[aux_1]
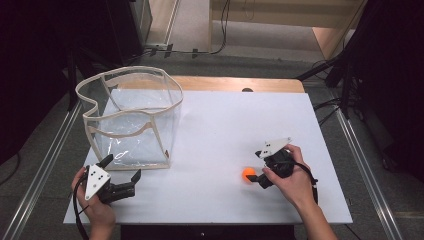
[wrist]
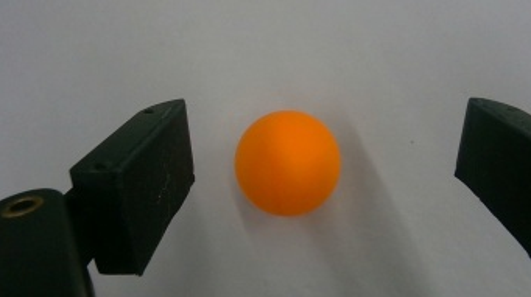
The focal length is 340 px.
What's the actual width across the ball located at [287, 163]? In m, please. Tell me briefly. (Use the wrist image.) My estimate is 0.038 metres.
